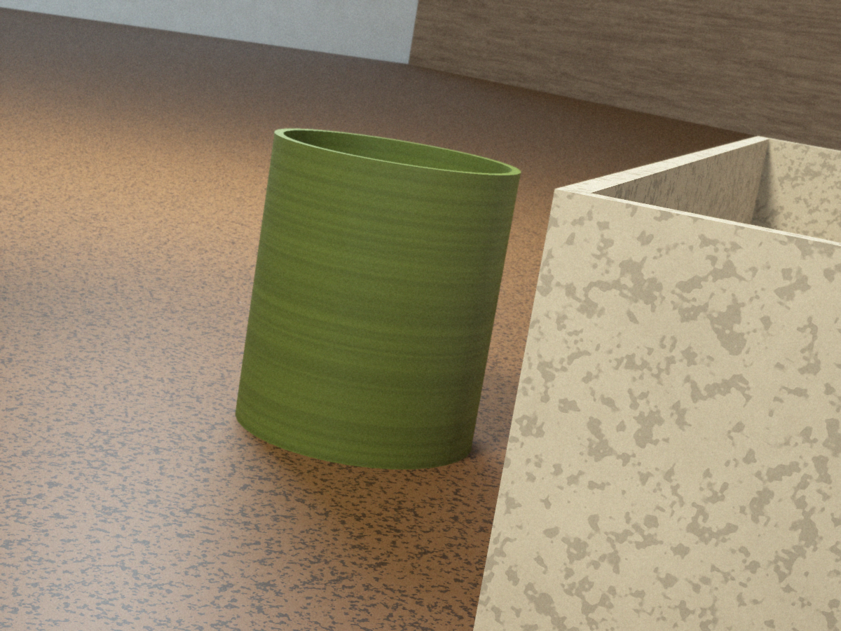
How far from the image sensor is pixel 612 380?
23.9cm

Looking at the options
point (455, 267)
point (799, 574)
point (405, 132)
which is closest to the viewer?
point (799, 574)

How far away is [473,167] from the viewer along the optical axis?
0.498 m

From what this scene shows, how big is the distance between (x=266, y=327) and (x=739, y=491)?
0.246m

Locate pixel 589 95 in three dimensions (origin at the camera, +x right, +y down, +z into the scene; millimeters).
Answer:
(492, -644, 3977)

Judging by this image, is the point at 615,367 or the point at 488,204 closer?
the point at 615,367

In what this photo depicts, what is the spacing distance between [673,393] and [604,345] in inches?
0.57

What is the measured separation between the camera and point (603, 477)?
242mm

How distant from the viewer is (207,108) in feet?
5.471

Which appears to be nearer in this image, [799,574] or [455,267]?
[799,574]

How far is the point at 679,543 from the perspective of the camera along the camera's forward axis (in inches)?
9.42

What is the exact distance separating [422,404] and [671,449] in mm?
216

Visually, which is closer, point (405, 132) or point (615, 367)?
point (615, 367)

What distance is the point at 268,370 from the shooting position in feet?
1.492

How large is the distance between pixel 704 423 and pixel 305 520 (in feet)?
0.601

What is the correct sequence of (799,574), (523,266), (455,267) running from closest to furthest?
(799,574) < (455,267) < (523,266)

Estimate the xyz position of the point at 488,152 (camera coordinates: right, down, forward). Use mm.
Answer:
(85, -204, 1706)

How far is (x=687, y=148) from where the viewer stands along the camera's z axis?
2470mm

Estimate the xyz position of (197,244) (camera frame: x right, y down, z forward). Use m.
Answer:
(-0.128, -0.041, 0.784)

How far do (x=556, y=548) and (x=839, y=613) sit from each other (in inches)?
1.96

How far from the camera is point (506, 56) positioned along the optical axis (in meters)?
4.235

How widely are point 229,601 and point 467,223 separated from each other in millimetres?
158

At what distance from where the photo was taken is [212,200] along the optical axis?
3.124ft
